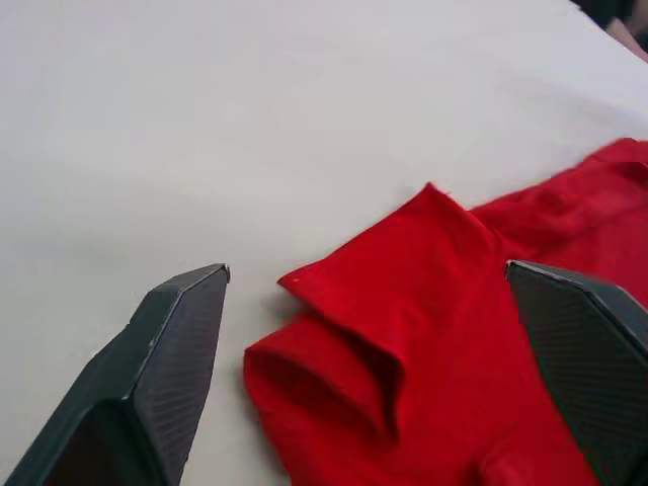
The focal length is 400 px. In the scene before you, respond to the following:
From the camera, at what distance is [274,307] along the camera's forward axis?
0.523 feet

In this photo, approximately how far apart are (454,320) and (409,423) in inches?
1.99

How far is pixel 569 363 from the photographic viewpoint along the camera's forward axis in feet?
0.25

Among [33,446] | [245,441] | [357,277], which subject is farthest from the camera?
[357,277]

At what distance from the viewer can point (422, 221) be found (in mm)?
215

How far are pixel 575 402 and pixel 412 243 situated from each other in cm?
13.3

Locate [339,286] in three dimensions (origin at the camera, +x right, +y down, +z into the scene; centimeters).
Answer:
(0.7, 1.9, 17.0)

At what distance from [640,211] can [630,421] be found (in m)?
0.29

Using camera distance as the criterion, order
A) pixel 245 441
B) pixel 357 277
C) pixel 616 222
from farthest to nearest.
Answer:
pixel 616 222
pixel 357 277
pixel 245 441

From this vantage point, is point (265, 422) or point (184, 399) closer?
point (184, 399)

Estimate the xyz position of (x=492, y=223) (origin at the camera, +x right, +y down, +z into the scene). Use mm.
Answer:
(99, -11, 232)

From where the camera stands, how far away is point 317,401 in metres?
0.14

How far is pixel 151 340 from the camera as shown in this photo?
6.3 cm

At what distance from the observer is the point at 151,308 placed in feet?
0.23

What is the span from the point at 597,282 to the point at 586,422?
0.083ft

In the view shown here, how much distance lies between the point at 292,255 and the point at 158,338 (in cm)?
11.9

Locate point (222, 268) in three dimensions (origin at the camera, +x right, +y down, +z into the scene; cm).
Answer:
(-2.5, 0.7, 9.7)

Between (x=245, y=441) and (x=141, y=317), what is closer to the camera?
(x=141, y=317)

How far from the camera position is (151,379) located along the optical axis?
6.0 cm

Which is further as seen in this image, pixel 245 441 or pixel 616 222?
pixel 616 222

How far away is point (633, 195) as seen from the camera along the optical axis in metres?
0.29

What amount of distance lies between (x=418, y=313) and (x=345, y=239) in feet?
0.17

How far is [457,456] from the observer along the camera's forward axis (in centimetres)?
13.4
